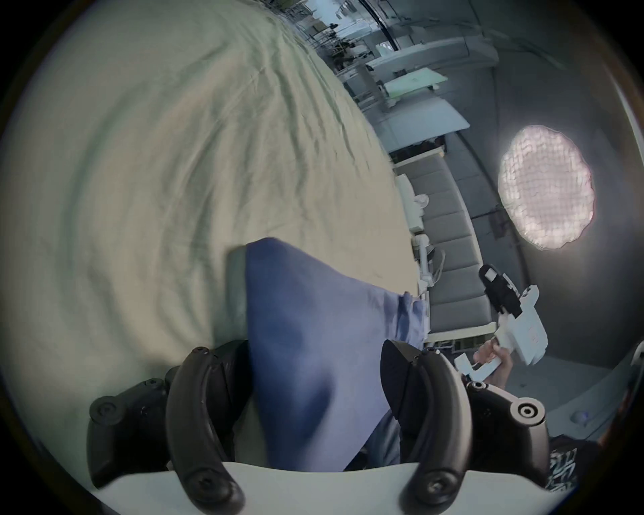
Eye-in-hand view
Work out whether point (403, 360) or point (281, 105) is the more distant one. Point (281, 105)
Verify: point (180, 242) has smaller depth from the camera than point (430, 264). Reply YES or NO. YES
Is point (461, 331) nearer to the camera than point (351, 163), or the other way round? Point (351, 163)
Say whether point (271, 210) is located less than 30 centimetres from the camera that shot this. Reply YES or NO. YES
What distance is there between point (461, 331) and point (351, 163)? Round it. 89 centimetres
